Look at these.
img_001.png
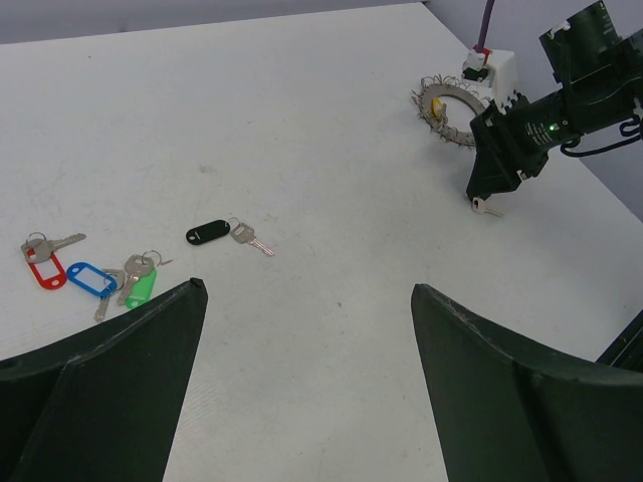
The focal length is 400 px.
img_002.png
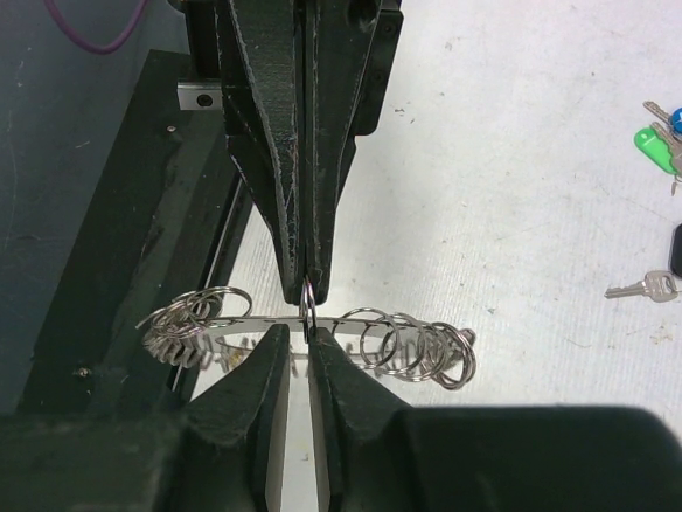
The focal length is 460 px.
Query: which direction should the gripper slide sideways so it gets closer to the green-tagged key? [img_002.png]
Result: right
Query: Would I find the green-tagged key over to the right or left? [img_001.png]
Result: left
